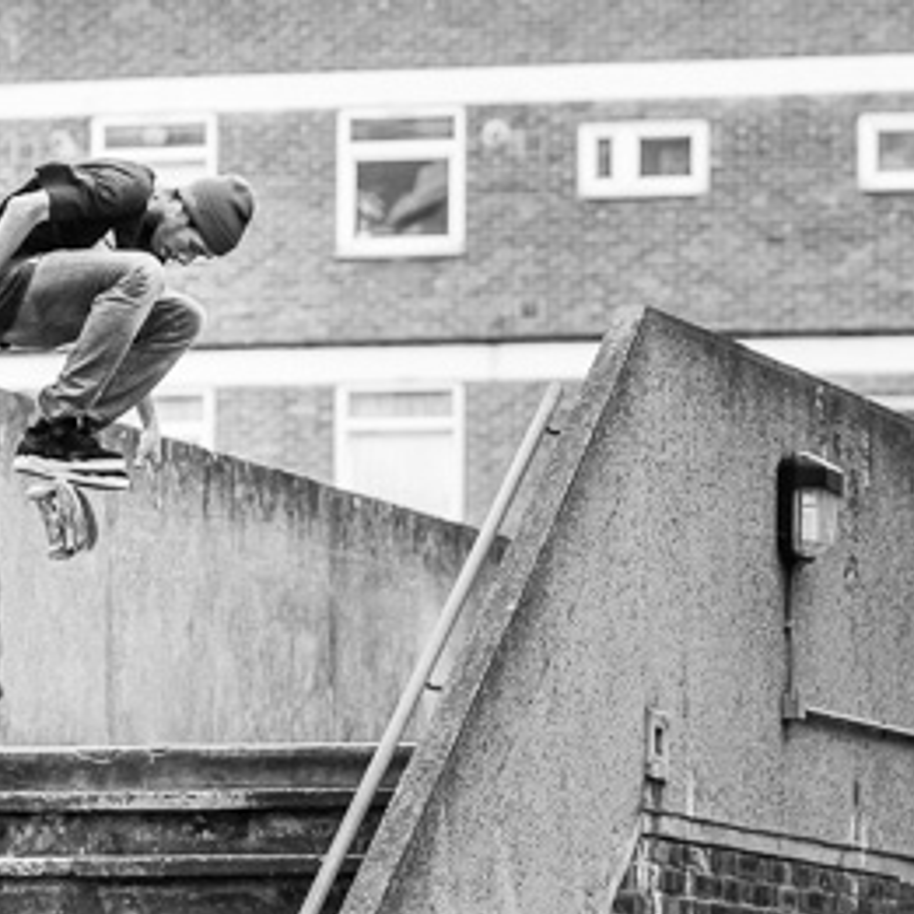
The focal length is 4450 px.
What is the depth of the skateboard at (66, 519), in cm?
1385.2
